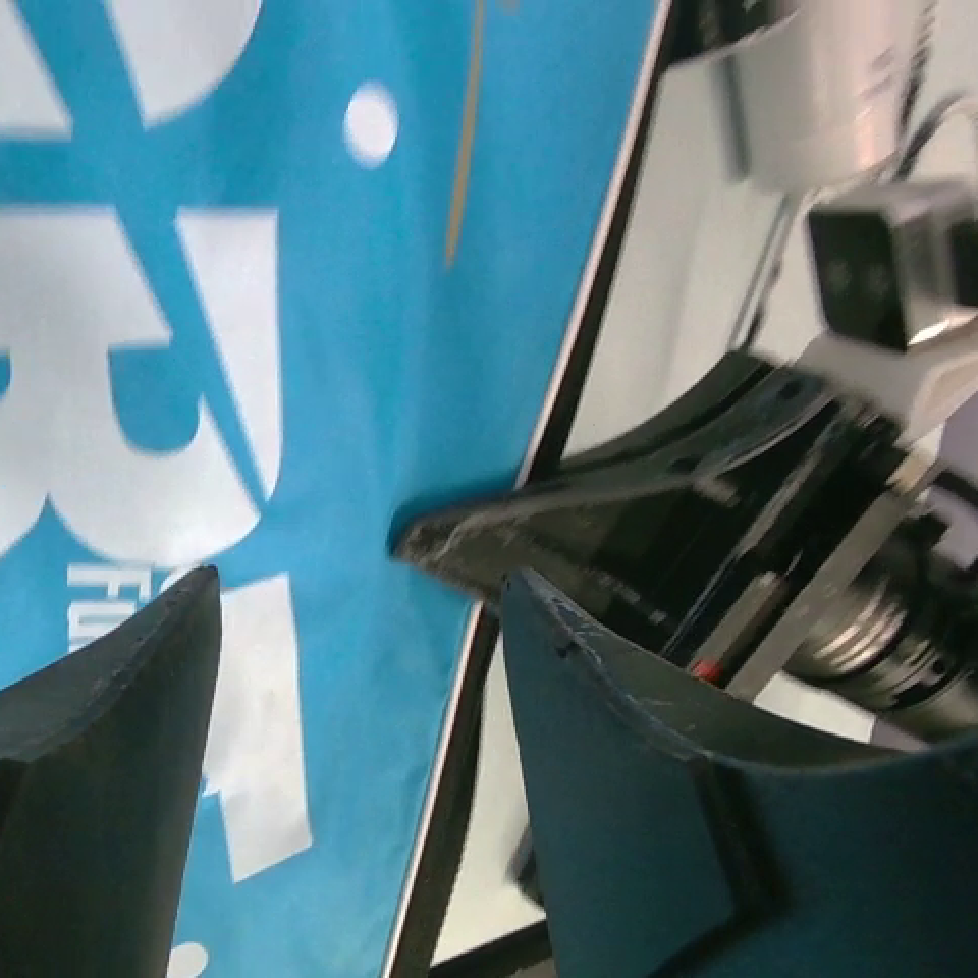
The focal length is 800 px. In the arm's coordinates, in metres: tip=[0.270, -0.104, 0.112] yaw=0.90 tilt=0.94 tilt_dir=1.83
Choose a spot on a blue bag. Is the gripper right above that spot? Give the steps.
Blue bag: at (121, 306)
Where the gripper would land: (173, 520)
Offset right in the image ≈ -0.011 m
Offset up in the image ≈ 0.055 m
Image right, in the arm's axes = (cos(yaw), sin(yaw)) = (cos(0.90), sin(0.90)) = (0.622, 0.783)
Image up, in the arm's axes = (-sin(yaw), cos(yaw)) = (-0.783, 0.622)
Move = offset right × image right + offset up × image up = -0.011 × (0.622, 0.783) + 0.055 × (-0.783, 0.622) = (-0.050, 0.026) m
Goal = tip + move = (0.270, -0.104) + (-0.050, 0.026) = (0.220, -0.078) m
Distance to move = √((-0.050)² + 0.026²) = 0.056 m
Lined up (within 0.02 m)? 0.056 ≥ 0.02, so no
